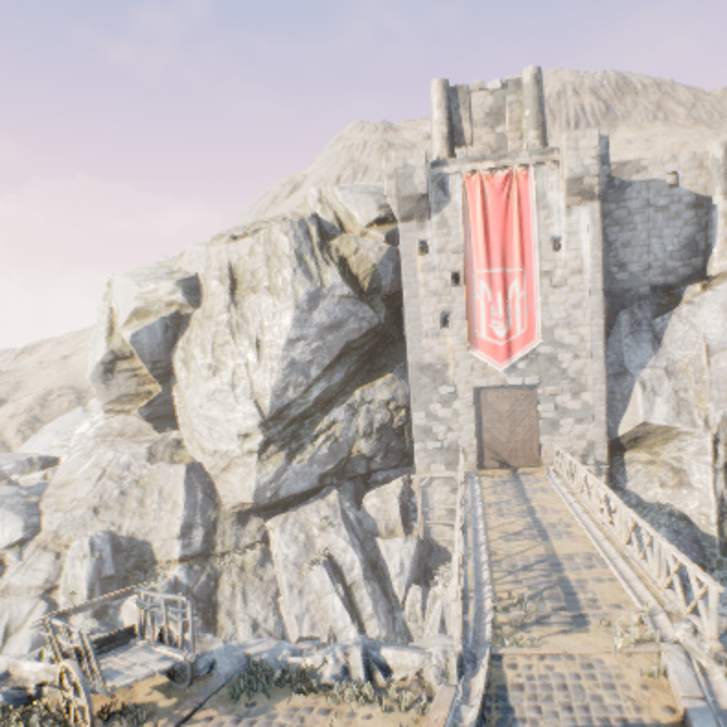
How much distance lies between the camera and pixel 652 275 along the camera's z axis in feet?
95.8

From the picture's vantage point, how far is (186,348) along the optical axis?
33.0 m

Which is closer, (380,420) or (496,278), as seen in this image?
(496,278)

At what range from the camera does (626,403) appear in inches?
1064

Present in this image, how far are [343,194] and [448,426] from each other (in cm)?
1401

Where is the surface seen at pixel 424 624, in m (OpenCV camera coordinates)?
(2.80, 12.01, 25.52)

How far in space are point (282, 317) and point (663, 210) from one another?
19.2m

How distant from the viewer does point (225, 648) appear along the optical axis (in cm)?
1071

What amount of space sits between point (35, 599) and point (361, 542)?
1535 cm

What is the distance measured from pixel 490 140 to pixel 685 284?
1258 cm

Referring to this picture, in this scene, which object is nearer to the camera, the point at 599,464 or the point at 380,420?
the point at 599,464

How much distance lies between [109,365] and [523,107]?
2677cm

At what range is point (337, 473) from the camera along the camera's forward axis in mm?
29704

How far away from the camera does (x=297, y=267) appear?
29.9 m

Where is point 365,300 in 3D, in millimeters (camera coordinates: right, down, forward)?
(171, -2951, 30084)

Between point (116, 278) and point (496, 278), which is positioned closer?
point (496, 278)

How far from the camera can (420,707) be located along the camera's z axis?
8.24 metres

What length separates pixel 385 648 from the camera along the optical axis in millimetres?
9940

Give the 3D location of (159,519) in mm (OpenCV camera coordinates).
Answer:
(-10214, 7961, 29458)

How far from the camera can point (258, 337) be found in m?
29.8

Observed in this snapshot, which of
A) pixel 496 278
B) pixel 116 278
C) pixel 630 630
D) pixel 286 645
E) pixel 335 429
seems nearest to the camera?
pixel 630 630

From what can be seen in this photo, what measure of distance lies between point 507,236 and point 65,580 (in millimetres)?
25649

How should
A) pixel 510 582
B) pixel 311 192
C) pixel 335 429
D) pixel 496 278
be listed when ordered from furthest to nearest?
pixel 311 192
pixel 335 429
pixel 496 278
pixel 510 582
